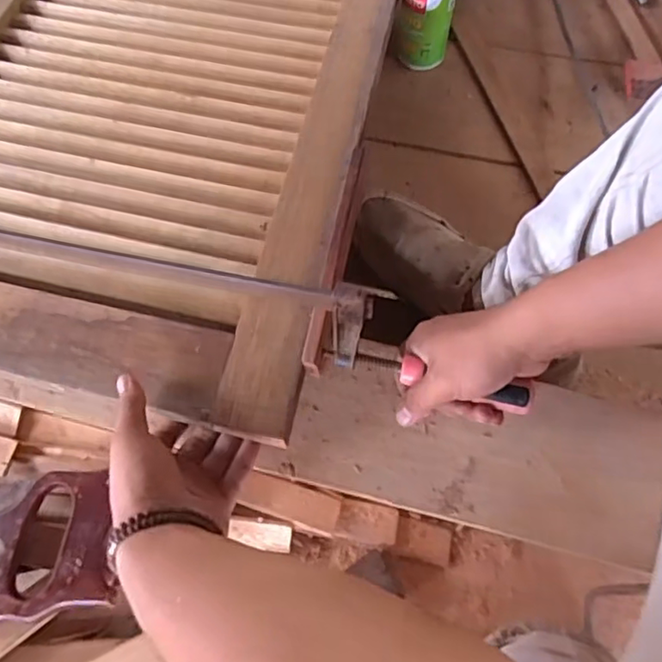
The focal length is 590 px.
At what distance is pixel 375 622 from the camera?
26.3 cm

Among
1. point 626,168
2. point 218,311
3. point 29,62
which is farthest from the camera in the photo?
point 29,62

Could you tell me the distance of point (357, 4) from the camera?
0.625 metres

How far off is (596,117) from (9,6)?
730 millimetres

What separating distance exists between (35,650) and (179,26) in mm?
612

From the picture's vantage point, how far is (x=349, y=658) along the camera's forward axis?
0.250m

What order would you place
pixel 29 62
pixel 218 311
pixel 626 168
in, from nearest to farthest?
pixel 626 168 < pixel 218 311 < pixel 29 62

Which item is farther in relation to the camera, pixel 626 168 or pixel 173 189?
pixel 173 189

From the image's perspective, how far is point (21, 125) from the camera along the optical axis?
572 mm

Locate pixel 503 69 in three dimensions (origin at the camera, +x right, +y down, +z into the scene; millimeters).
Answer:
(237, -359, 752)

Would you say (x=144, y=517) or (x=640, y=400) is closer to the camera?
(x=144, y=517)

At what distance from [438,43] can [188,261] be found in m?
0.456

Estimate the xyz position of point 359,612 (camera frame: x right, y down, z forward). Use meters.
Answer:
(0.011, 0.110, 0.271)

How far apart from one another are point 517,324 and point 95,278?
1.190ft

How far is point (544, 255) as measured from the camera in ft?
1.661

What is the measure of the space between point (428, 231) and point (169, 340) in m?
0.281

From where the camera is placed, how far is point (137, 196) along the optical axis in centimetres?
54.7

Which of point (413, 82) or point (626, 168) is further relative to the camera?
point (413, 82)

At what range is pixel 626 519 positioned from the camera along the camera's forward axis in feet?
1.646

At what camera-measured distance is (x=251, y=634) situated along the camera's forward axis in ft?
0.900

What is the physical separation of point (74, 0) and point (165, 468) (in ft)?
1.870

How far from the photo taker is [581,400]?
0.520 metres

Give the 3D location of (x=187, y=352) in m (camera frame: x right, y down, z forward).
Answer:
(-0.115, 0.013, 0.485)
